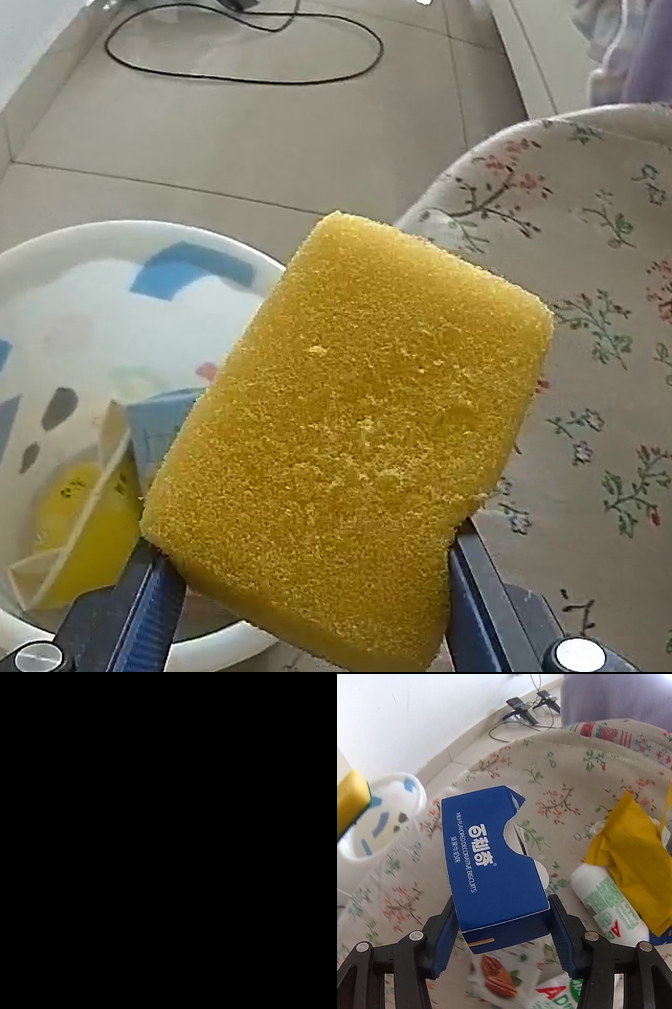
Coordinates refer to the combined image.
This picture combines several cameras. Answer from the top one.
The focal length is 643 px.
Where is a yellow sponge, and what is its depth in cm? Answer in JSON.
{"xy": [349, 440], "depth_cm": 10.8}
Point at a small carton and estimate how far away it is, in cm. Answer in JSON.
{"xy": [150, 429], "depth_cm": 31.8}
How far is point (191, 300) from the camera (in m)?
0.292
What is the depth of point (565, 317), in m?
0.276
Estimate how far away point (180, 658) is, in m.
0.180
